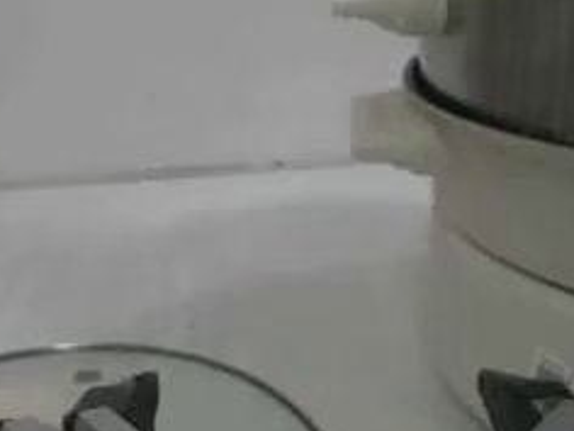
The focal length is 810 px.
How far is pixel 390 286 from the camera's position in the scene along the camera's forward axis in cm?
50.7

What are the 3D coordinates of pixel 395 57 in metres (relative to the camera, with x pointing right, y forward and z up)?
(0.094, 0.696, 0.137)

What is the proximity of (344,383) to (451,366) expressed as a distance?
0.059 meters

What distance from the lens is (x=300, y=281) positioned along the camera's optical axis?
0.522 meters

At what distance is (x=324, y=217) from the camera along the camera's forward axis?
0.616 metres

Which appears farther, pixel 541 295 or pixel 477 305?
pixel 477 305

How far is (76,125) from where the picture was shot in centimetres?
72.1

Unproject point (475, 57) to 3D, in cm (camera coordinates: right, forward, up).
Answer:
(7.1, 30.3, 6.0)

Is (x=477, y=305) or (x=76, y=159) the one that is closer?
(x=477, y=305)

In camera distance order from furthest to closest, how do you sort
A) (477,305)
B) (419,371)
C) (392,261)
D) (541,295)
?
1. (392,261)
2. (419,371)
3. (477,305)
4. (541,295)

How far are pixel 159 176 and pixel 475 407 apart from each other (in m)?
0.442

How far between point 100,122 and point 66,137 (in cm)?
3.5

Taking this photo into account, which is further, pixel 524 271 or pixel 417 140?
pixel 417 140

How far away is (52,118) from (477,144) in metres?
0.503

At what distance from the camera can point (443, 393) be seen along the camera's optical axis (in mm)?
398

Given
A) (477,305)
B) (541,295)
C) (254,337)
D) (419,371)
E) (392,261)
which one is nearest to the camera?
(541,295)

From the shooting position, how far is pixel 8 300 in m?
0.522

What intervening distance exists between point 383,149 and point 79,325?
232mm

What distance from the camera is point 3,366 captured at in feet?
1.449

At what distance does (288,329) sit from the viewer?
18.24 inches

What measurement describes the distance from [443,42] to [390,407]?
0.176 m

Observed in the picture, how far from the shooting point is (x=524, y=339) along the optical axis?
317 mm

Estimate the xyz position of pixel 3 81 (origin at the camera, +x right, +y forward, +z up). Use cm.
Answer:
(-25.1, 70.6, 11.9)
